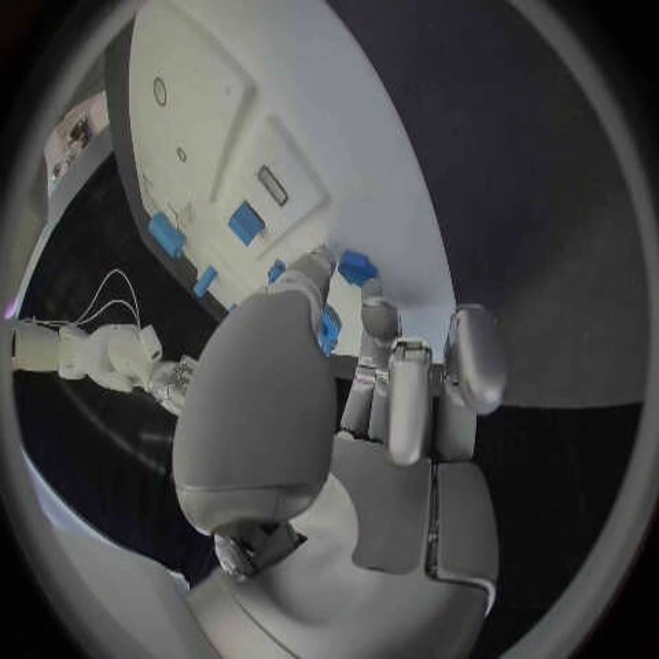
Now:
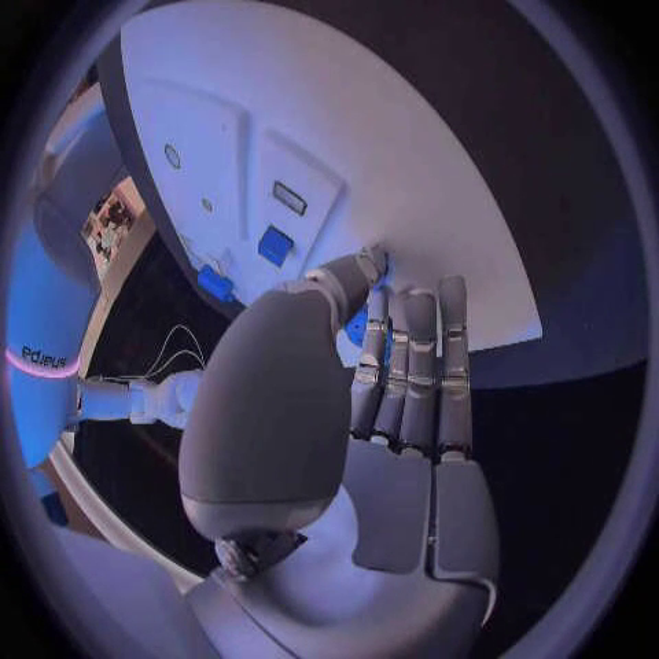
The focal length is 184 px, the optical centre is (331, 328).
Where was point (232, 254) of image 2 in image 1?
[194, 212]
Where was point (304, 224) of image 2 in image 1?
[280, 214]
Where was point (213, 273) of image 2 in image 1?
[167, 224]
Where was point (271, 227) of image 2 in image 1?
[245, 203]
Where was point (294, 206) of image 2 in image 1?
[275, 195]
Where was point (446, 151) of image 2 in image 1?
[422, 206]
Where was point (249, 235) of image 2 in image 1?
[217, 199]
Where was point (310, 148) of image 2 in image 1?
[307, 151]
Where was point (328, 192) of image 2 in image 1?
[312, 197]
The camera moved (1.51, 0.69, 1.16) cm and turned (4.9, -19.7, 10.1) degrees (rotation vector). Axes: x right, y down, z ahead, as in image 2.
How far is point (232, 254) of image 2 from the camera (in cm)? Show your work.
In image 1: (194, 212)
Lens distortion: too large to triangulate
Depth by eye ~ 20.7 cm
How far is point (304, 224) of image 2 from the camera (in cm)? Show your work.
In image 1: (280, 214)
Lens distortion: too large to triangulate
Depth by eye ~ 11.8 cm
